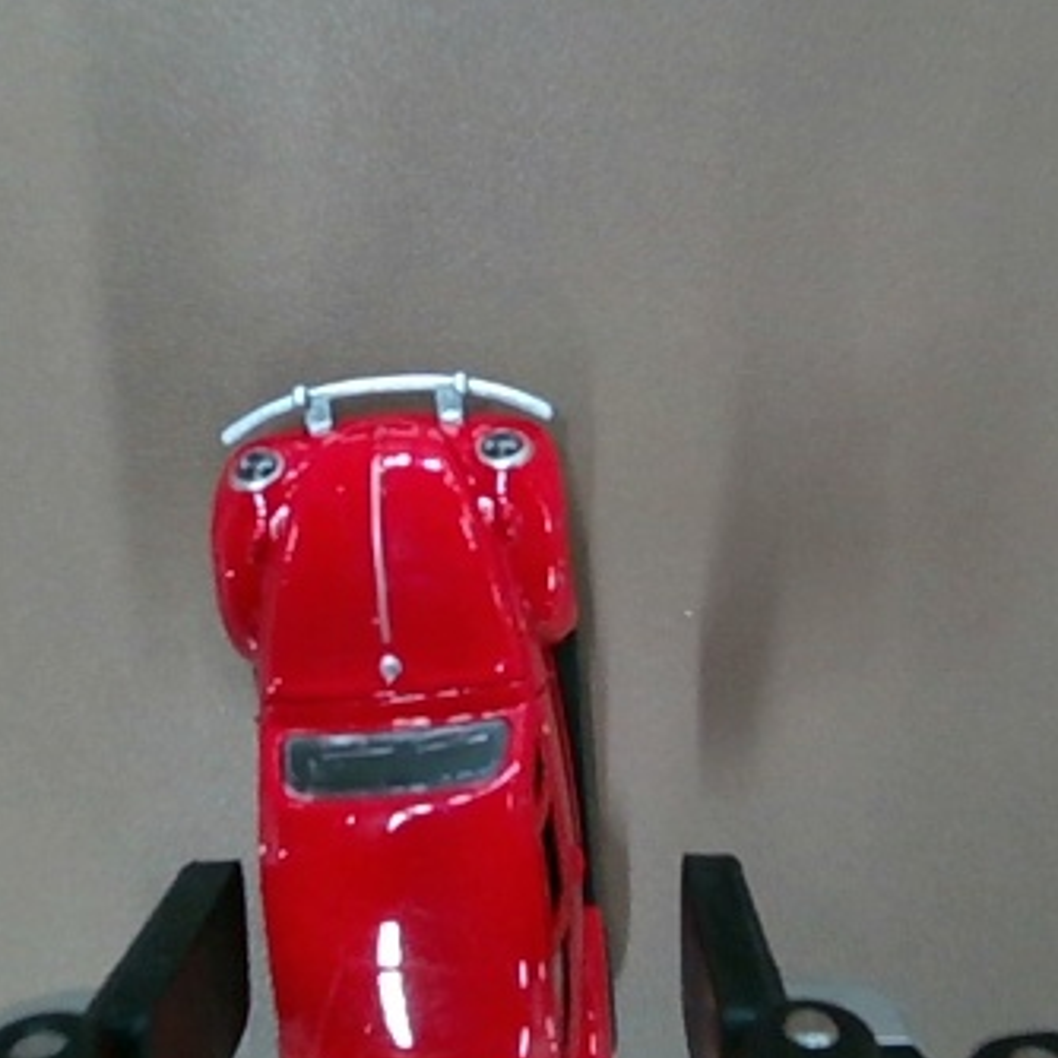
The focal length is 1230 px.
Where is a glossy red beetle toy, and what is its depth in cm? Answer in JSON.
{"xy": [394, 574], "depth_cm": 14.4}
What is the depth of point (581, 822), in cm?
17.9
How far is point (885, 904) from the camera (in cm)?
18.0
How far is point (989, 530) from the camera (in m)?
0.172
